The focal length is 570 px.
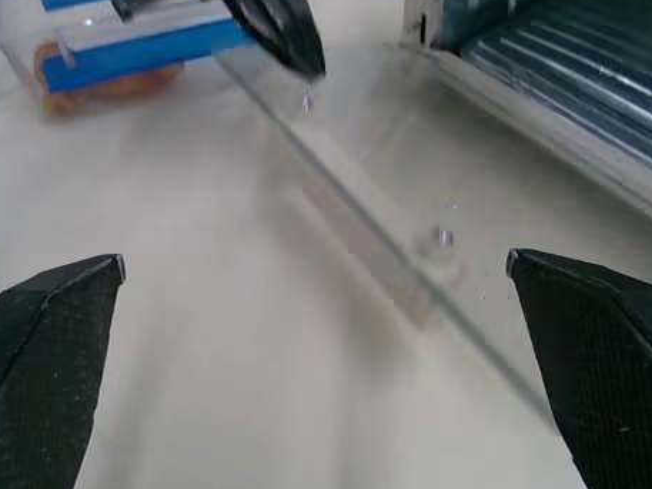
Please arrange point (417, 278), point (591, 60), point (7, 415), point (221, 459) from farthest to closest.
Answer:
point (591, 60) > point (417, 278) > point (221, 459) > point (7, 415)

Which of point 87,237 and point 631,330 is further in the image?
point 87,237

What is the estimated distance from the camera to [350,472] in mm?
200

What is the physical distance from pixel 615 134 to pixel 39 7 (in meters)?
0.412

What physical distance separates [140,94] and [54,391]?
358mm

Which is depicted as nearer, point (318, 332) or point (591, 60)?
point (318, 332)

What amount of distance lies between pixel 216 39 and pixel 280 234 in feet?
0.506

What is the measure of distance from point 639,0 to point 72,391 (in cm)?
41.6

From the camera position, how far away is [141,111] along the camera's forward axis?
37.6 cm

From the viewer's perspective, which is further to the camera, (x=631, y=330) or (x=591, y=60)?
(x=591, y=60)

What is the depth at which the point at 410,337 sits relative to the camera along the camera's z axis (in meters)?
0.237

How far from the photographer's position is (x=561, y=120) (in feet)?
0.926

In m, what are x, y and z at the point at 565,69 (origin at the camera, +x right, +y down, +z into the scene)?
(0.135, -0.100, 0.323)

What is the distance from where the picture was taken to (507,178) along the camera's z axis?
0.982 ft

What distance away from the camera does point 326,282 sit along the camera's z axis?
0.260 meters

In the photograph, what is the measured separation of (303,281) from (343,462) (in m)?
0.087

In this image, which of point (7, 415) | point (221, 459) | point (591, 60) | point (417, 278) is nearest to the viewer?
point (7, 415)

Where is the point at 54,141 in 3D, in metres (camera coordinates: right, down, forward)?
(-0.178, -0.067, 0.356)

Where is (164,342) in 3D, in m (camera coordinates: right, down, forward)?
(-0.070, 0.042, 0.242)

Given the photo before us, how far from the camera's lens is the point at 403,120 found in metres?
0.347

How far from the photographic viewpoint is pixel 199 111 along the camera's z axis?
372 millimetres

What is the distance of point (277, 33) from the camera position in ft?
0.898

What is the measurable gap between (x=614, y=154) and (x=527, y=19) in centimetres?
14.6
